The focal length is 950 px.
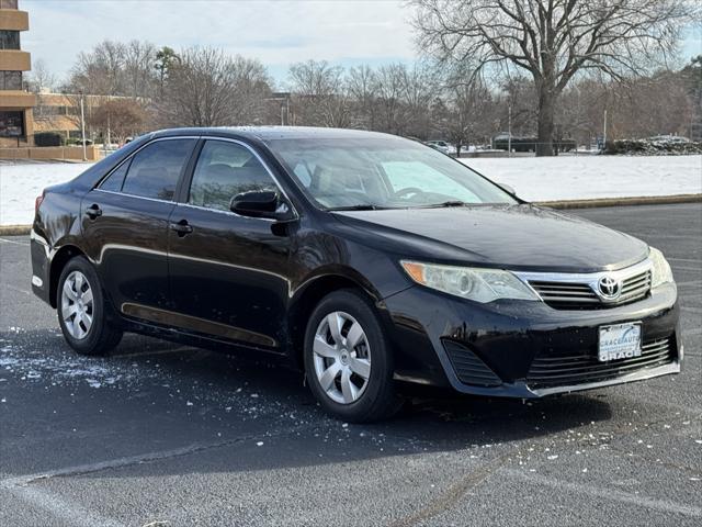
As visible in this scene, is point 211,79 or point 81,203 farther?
point 211,79

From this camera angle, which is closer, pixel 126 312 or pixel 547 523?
pixel 547 523

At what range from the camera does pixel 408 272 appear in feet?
15.4

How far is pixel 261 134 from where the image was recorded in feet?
19.7

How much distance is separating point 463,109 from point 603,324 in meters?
62.7

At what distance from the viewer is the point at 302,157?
19.0 feet

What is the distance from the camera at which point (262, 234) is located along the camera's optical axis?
5.41 metres

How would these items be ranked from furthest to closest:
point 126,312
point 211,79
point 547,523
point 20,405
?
point 211,79 → point 126,312 → point 20,405 → point 547,523

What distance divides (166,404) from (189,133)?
6.19 ft

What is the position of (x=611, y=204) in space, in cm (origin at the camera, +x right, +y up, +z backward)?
(647, 146, -2367)

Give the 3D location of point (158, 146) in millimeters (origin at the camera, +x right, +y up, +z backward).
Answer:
(-1322, 802, -6551)

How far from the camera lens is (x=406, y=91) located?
75938mm

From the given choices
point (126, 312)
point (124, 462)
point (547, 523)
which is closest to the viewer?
point (547, 523)

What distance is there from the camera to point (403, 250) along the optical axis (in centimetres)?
477

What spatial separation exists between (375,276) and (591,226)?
153cm

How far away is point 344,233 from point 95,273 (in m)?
2.38

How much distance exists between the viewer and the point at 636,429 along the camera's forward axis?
485 cm

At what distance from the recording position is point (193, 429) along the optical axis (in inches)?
195

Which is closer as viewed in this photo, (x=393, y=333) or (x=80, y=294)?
(x=393, y=333)

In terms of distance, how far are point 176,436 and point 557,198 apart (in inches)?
844

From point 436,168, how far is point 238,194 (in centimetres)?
157

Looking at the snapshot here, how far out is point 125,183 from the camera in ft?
21.8

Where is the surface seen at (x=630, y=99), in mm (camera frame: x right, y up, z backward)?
(14433, 8478, -49312)
